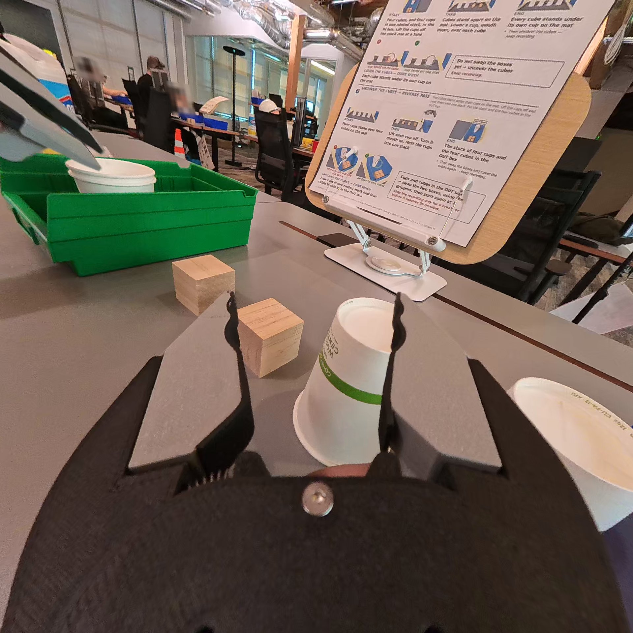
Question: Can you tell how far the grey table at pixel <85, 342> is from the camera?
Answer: 25.2 centimeters

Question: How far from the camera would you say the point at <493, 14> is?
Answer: 33.9 centimeters

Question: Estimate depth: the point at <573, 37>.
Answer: 30.0 centimeters

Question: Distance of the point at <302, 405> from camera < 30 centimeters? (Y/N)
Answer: Y

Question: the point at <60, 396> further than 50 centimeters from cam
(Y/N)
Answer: N

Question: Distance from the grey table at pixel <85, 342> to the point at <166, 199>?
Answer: 20.9 centimeters

